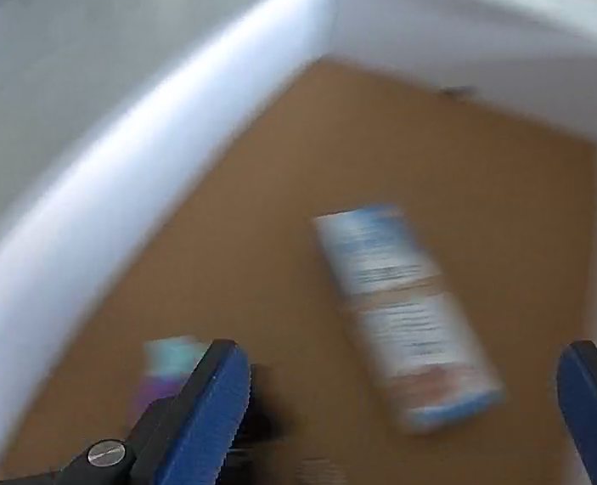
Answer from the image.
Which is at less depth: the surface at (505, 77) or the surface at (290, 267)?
The surface at (290, 267).
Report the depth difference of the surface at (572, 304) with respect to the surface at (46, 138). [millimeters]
-1037 millimetres.
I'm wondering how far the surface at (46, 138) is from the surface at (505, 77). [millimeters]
1311 millimetres.
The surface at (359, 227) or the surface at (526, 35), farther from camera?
The surface at (526, 35).
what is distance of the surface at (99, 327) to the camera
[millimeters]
316 millimetres.
